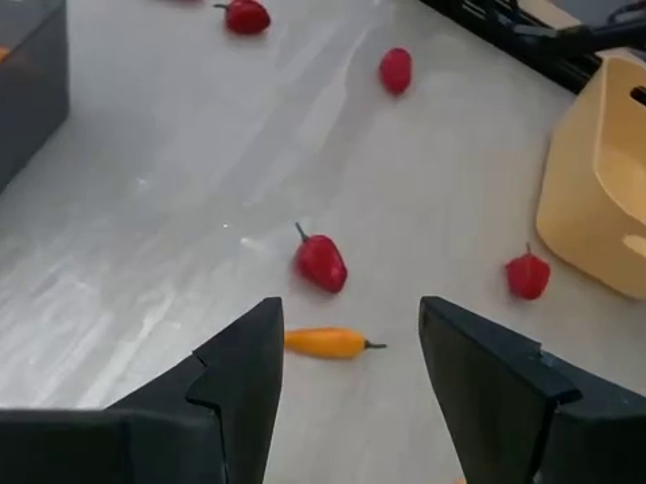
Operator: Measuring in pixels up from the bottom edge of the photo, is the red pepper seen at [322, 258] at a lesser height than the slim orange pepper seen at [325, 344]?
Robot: no
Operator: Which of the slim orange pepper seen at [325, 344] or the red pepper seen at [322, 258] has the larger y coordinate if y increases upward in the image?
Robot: the red pepper
